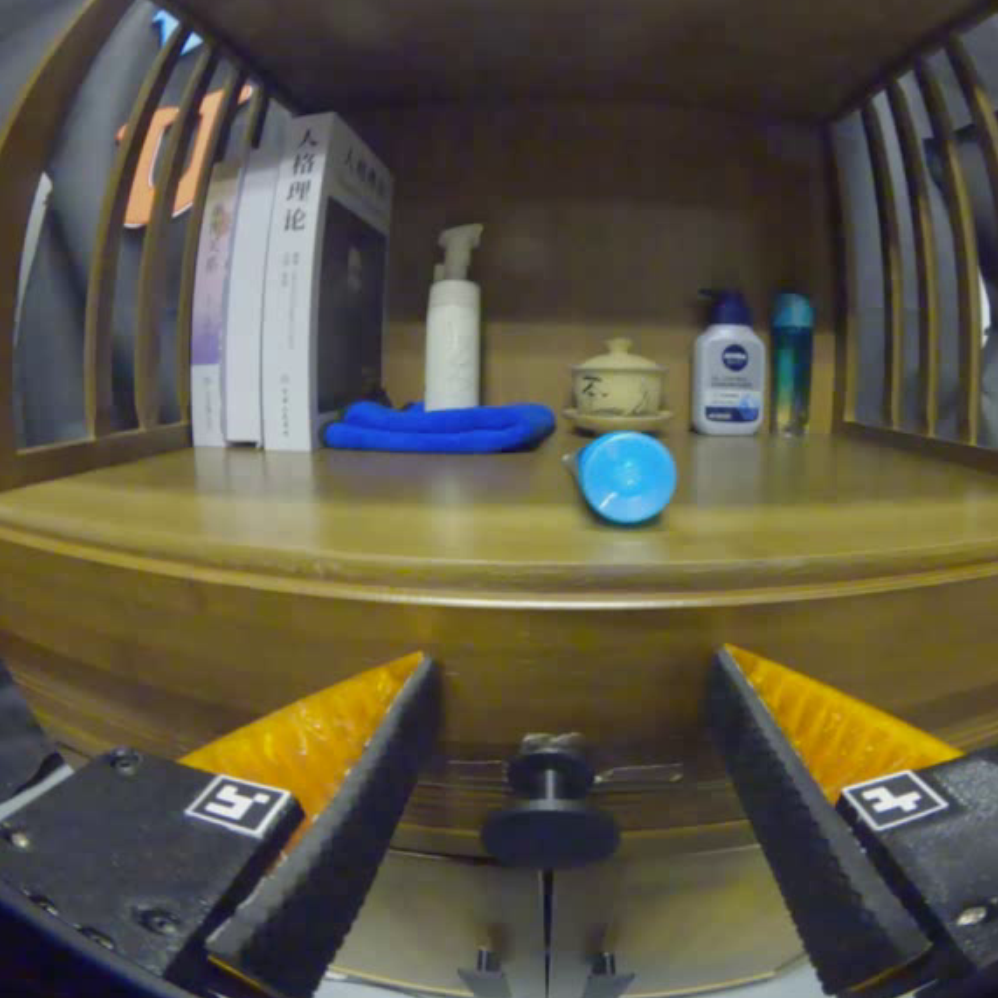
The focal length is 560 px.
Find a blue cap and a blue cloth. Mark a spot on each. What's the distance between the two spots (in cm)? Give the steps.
Blue cap: pixel (623, 465), depth ≈ 18.5 cm
Blue cloth: pixel (467, 430), depth ≈ 34.4 cm
Offset in the image plane ≈ 8.3 cm
Depth offset = 34.4 - 18.5 = 15.9 cm
Total distance = √(offset in the image plane² + depth offset²) = √(8.3² + 15.9²) = 17.9 cm
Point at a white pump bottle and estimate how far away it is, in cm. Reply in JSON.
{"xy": [453, 299], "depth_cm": 42.2}
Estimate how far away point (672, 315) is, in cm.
47.1
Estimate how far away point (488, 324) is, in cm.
47.0
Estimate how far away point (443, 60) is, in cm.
35.0
